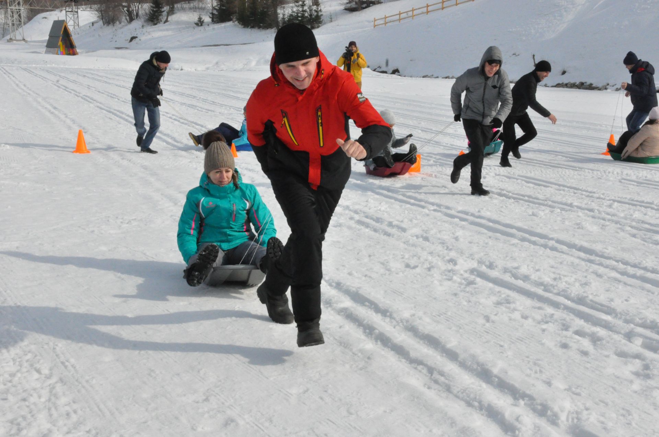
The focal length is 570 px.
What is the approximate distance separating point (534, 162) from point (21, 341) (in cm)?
741

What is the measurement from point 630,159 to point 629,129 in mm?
980

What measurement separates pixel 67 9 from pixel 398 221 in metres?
84.1

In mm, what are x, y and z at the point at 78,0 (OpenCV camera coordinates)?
(-32285, -28070, 73875)

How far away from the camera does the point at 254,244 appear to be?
3.88m

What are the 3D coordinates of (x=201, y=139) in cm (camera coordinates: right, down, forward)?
(-203, -126, 914)

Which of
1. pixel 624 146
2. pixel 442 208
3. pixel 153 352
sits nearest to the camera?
pixel 153 352

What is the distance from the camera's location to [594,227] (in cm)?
535

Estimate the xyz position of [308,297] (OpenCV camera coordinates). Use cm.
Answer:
(-10, 39, 286)

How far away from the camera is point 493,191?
6.80 meters

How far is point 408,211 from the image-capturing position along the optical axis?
19.3 feet

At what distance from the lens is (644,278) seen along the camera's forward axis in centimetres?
411

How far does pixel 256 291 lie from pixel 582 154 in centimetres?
718

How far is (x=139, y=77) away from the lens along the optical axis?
861cm

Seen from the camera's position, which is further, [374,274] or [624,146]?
[624,146]

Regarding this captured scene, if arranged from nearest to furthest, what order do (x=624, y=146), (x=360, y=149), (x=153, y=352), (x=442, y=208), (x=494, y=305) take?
(x=360, y=149) → (x=153, y=352) → (x=494, y=305) → (x=442, y=208) → (x=624, y=146)

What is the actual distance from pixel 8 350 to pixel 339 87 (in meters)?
2.14

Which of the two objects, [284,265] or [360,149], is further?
[284,265]

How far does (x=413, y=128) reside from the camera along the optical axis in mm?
11531

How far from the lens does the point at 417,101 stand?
1602 centimetres

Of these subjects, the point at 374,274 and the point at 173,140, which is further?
the point at 173,140

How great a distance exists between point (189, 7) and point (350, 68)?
6259 centimetres

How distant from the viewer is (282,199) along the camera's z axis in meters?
2.89
